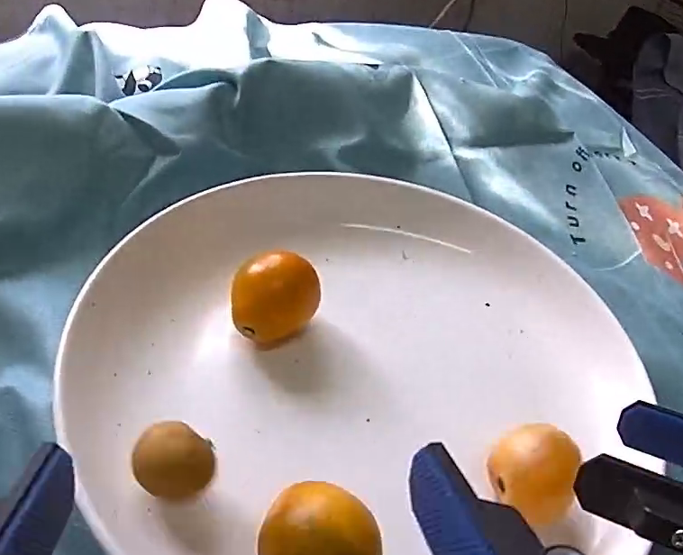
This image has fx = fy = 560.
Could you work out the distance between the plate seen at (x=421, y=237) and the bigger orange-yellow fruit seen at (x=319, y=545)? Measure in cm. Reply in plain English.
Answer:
Around 19.7 centimetres, point to point.
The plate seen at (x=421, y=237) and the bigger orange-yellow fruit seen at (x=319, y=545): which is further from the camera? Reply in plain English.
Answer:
The plate is the farther one.
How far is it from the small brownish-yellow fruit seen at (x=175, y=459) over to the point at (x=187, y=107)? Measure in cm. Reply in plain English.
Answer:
Roughly 21.0 centimetres.
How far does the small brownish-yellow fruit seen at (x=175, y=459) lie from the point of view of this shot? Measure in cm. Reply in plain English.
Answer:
16.5 centimetres, roughly.
